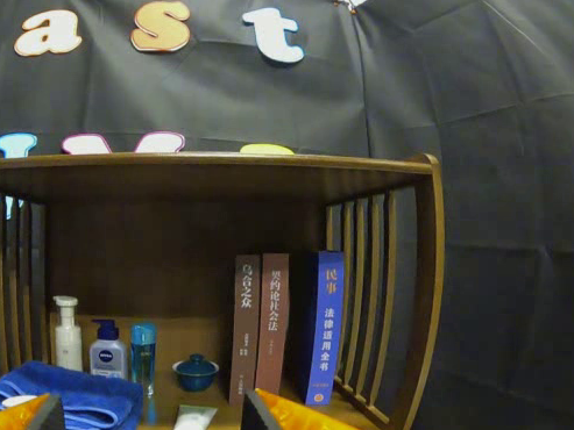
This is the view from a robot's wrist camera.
viewer distance to point [434, 176]: 42.9 centimeters
point [86, 410] or point [117, 115] in front: point [86, 410]
the blue towel at [85, 410] z distance from camera: 33.7 centimeters
